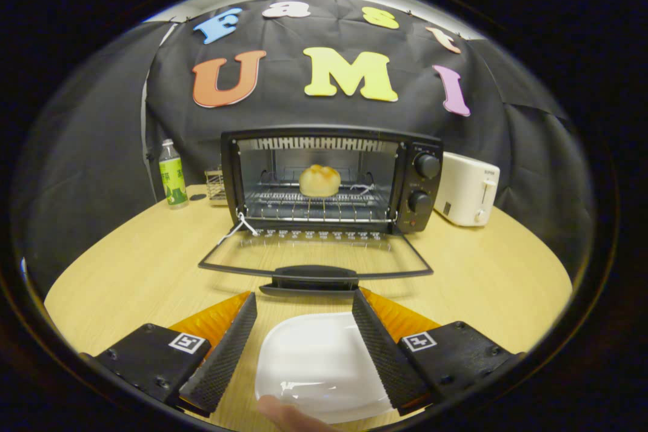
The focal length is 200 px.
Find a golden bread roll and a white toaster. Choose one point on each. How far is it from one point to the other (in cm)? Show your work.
Golden bread roll: at (319, 180), depth ≈ 28.0 cm
White toaster: at (466, 189), depth ≈ 29.7 cm
Gap across the image ≈ 30.7 cm
Depth gap = 29.7 − 28.0 = 1.7 cm
Distance = √(gap across the image² + depth gap²) = √(30.7² + 1.7²) = 30.7 cm
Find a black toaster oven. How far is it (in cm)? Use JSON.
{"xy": [424, 147], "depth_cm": 22.7}
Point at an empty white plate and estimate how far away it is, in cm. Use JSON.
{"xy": [317, 359], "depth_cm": 12.6}
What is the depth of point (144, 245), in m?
0.295
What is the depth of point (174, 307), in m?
0.173
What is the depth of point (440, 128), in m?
0.554
